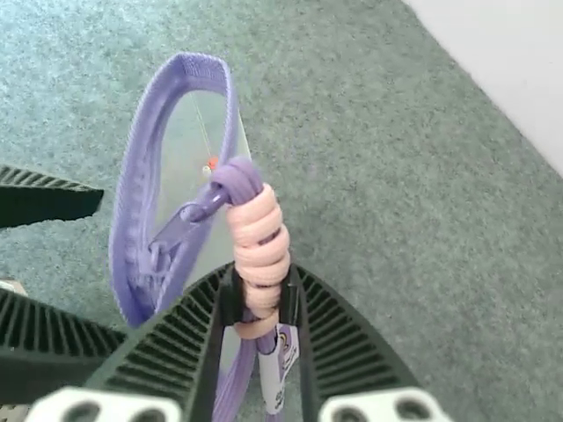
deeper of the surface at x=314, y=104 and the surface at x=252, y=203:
surface at x=314, y=104
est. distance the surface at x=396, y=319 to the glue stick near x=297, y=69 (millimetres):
not in view
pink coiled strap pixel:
x=257, y=232
